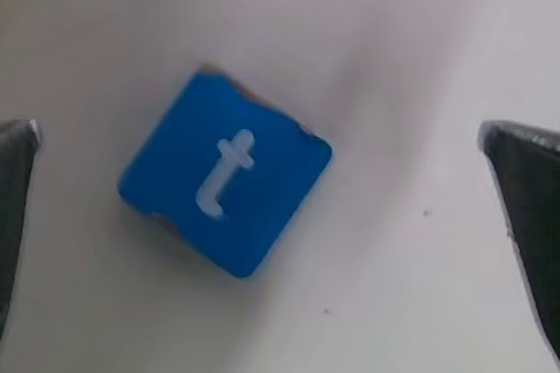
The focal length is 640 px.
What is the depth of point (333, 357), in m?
0.129
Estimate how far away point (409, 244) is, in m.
0.131
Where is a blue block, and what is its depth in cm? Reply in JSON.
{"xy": [228, 167], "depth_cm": 12.1}
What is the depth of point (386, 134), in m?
0.134
